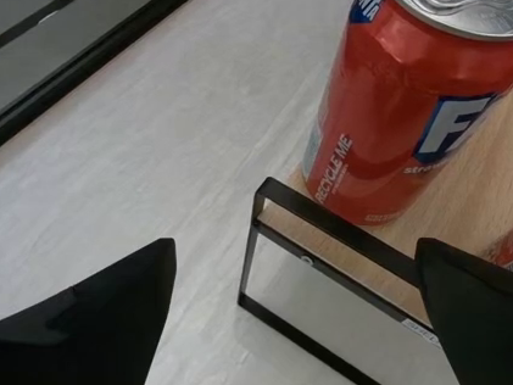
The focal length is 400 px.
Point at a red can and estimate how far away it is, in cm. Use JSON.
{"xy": [423, 84], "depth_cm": 12.5}
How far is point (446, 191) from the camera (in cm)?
23.5
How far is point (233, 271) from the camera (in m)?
0.353
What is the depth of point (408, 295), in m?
0.174
